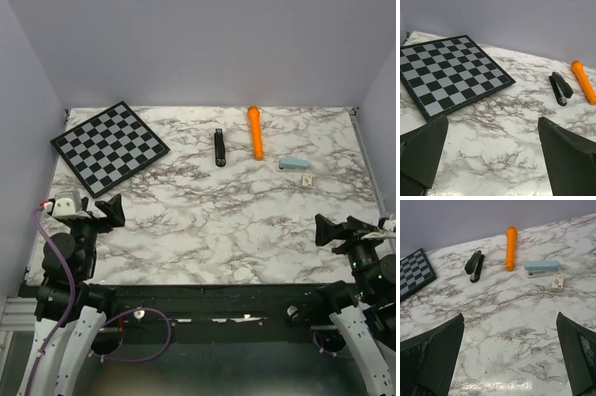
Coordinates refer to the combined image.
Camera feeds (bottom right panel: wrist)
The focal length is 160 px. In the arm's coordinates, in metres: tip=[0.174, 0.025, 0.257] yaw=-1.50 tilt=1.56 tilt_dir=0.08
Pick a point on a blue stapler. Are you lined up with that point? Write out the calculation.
Blue stapler: at (542, 268)
Spot straight below the gripper: (547, 380)
Gap right in the picture ≈ 0.026 m (measured parallel to the ground, though from here the point appears left of the landing spot)
Gap up in the picture ≈ 0.298 m
Picture right, in the arm's axes = (cos(yaw), sin(yaw)) = (cos(-1.50), sin(-1.50)) = (0.071, -0.997)
Picture up, in the arm's axes = (-sin(yaw), cos(yaw)) = (0.997, 0.071)
Move = gap right * picture right + gap up * picture up = 0.026 * (0.071, -0.997) + 0.298 * (0.997, 0.071) = (0.299, -0.005) m
Goal = tip + move = (0.174, 0.025) + (0.299, -0.005) = (0.473, 0.020) m
Length of the move = sqrt(0.299^2 + (-0.005)^2) = 0.299 m
Lined up (within 0.02 m)? 0.299 >= 0.02, so no
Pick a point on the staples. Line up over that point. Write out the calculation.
Staples: at (557, 282)
Spot straight below the gripper: (547, 380)
Gap right in the picture ≈ 0.063 m
Gap up in the picture ≈ 0.248 m
Picture right, in the arm's axes = (cos(yaw), sin(yaw)) = (cos(-1.50), sin(-1.50)) = (0.071, -0.997)
Picture up, in the arm's axes = (-sin(yaw), cos(yaw)) = (0.997, 0.071)
Move = gap right * picture right + gap up * picture up = 0.063 * (0.071, -0.997) + 0.248 * (0.997, 0.071) = (0.252, -0.045) m
Goal = tip + move = (0.174, 0.025) + (0.252, -0.045) = (0.426, -0.020) m
Length of the move = sqrt(0.252^2 + (-0.045)^2) = 0.256 m
Lined up before moving (within 0.02 m)? 0.256 >= 0.02, so no
